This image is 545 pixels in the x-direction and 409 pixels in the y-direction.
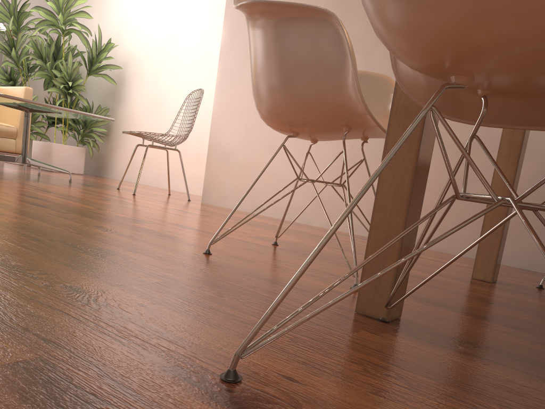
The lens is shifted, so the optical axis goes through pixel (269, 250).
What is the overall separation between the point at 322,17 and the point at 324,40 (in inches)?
2.2

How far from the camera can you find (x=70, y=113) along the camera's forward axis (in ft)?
12.1

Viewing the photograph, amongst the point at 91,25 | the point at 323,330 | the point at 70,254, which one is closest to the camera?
the point at 323,330

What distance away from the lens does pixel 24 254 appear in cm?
110

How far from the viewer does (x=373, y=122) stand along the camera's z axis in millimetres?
1243

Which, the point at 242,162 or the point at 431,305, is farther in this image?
the point at 242,162

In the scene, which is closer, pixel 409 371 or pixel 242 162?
pixel 409 371

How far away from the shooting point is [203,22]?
15.2 ft

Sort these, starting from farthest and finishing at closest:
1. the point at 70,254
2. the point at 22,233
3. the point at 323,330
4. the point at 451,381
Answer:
the point at 22,233 > the point at 70,254 > the point at 323,330 > the point at 451,381

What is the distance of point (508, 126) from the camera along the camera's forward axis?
0.85 metres

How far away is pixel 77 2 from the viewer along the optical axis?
15.8 feet

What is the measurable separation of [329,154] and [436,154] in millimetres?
684

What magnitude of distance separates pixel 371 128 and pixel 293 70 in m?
0.27

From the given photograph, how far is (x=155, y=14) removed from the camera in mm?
5049

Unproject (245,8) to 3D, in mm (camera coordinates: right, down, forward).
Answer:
(-66, -671, 1306)

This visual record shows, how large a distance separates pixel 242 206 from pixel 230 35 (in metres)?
1.27

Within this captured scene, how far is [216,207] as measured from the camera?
3404 mm

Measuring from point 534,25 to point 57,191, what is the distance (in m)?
2.84

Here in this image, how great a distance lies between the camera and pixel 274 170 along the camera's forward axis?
3.27m

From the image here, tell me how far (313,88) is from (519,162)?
0.87 meters

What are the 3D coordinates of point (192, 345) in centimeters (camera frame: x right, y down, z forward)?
(-11, 14, 69)

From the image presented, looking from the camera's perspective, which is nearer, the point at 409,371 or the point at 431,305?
the point at 409,371

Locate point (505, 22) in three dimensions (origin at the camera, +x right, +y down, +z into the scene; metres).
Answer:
(0.22, -0.21, 0.44)
